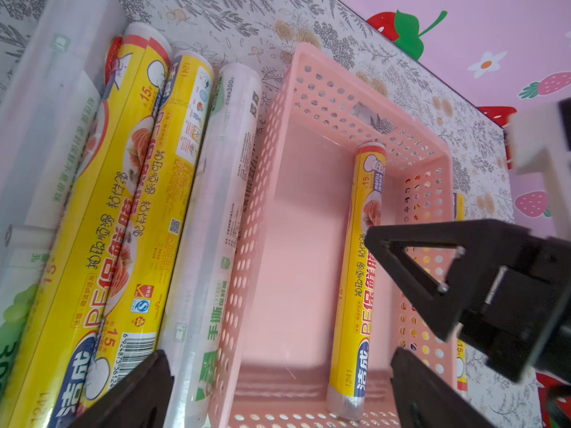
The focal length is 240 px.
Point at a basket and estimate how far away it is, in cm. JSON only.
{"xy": [258, 222], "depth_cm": 18.9}
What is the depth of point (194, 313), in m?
0.184
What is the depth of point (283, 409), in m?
0.232
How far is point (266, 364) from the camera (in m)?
0.243
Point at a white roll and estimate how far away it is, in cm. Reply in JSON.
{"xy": [214, 222], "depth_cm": 20.2}
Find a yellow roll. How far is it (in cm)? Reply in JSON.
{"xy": [356, 296], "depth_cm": 27.1}
